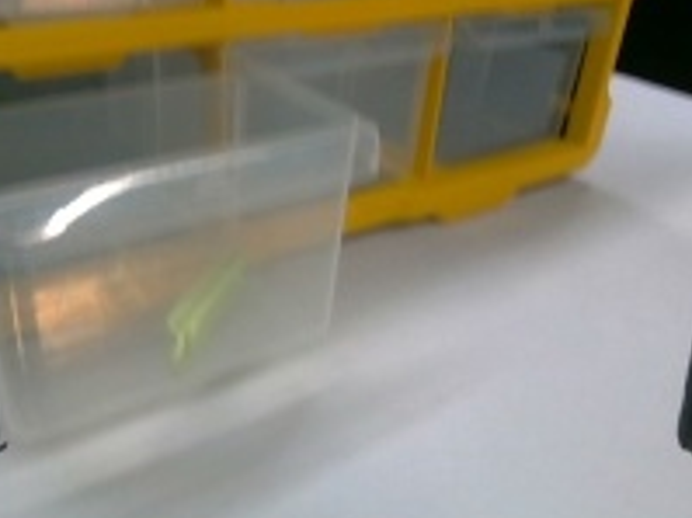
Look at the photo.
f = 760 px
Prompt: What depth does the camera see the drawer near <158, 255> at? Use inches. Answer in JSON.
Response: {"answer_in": 8.1}

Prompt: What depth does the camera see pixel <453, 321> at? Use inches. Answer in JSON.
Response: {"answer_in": 13.0}

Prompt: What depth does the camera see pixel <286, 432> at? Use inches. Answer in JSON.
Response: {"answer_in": 10.2}

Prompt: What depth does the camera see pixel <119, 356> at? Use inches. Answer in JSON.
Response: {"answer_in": 8.5}

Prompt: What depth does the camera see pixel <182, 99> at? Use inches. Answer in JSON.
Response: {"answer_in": 10.3}

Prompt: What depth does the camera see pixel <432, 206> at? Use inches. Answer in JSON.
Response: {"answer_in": 15.6}

